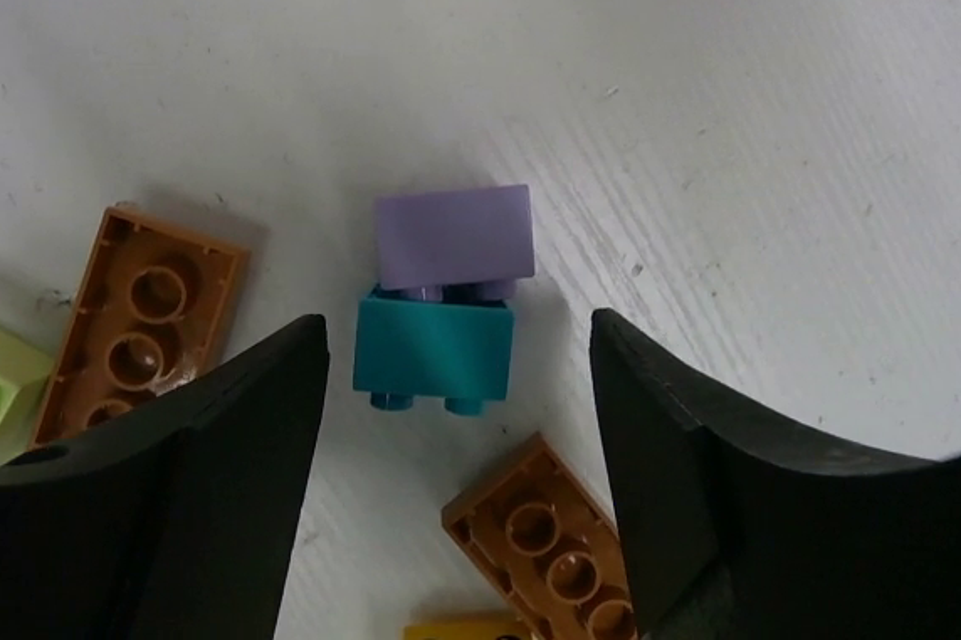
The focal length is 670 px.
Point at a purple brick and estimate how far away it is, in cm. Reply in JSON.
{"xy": [452, 232], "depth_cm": 13.5}
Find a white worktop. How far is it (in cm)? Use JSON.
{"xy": [750, 36], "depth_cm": 16.9}
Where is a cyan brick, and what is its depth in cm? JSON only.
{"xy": [434, 355], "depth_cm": 13.5}
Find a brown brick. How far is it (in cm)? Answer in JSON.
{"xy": [143, 321], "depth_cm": 15.3}
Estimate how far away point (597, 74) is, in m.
0.167
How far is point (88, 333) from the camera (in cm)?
15.1
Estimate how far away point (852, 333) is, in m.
0.175
